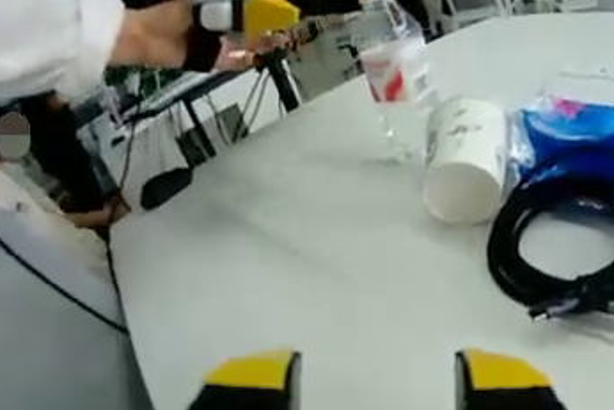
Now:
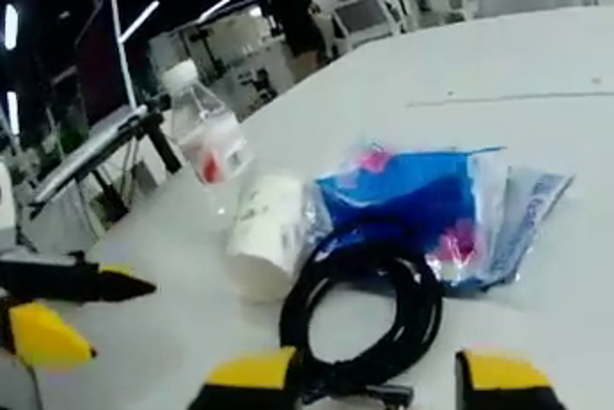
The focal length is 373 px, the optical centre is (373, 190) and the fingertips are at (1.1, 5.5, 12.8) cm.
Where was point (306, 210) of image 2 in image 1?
[510, 138]
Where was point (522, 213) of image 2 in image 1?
out of view
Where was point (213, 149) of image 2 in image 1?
[402, 68]
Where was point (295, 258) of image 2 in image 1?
[503, 181]
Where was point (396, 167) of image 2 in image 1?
[592, 114]
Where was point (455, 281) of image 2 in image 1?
out of view
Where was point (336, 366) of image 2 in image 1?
[579, 281]
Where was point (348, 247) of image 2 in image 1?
[564, 176]
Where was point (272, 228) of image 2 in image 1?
[488, 145]
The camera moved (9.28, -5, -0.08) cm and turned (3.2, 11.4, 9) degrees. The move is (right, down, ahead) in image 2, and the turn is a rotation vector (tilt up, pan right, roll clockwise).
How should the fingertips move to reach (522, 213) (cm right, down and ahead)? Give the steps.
In image 1: out of view, so can't triangulate
Estimated depth ≈ 22.1 cm
Right of the camera ≈ 9.3 cm
Down from the camera ≈ 1.5 cm
From the fingertips = (right, down, depth) - fingertips = (9.3, 1.5, 22.1) - (1.1, 5.5, 12.8) = (8.2, -4.0, 9.3) cm
Between the fingers? no
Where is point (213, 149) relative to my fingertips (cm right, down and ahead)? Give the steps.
In image 1: (402, 68)
Lens distortion: too large to triangulate
Estimated depth ≈ 31.1 cm
Right of the camera ≈ -14.3 cm
Down from the camera ≈ -3.6 cm
From the fingertips = (right, down, depth) - fingertips = (-14.3, -3.6, 31.1) - (1.1, 5.5, 12.8) = (-15.4, -9.1, 18.3) cm
Between the fingers? no
